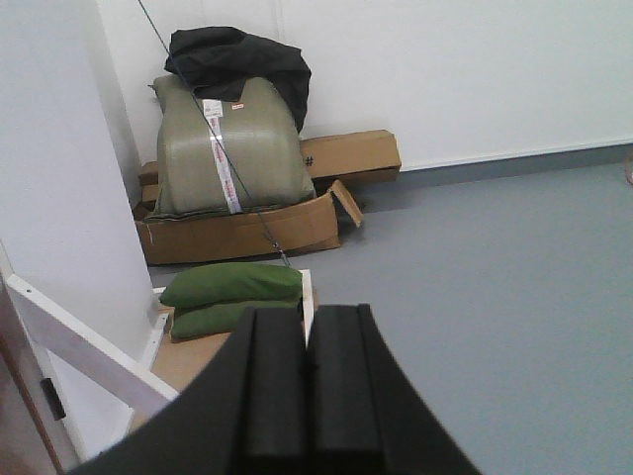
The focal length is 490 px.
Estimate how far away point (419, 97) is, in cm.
240.1
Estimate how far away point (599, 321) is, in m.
1.489
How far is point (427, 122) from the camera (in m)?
2.457
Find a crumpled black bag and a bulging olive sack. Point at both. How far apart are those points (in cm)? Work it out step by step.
Crumpled black bag: at (238, 59), depth: about 201.7 cm
Bulging olive sack: at (232, 139), depth: about 191.6 cm
Gap in the image plane: about 34.0 cm
Depth gap = 201.7 - 191.6 = 10.1 cm
Total distance = sqrt(gap in the image plane^2 + depth gap^2) = sqrt(34.0^2 + 10.1^2) = 35.5 cm
